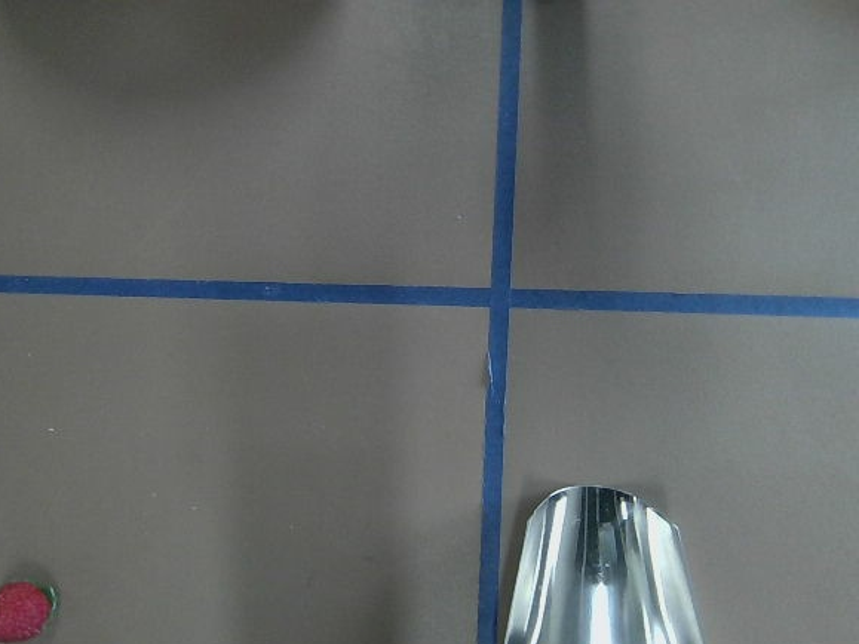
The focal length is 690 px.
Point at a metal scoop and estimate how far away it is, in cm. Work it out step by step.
Pixel: (603, 634)
Opposite edges: (514, 599), (692, 599)
Apparent size = 692 − 514 = 178 px
Actual size ≈ 8.4 cm
Distance = focal length × actual size / apparent size = 690 × 8.4 / 178 = 32.6 cm
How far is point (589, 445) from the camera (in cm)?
34.7
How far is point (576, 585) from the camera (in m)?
0.329
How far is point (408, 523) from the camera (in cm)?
35.6
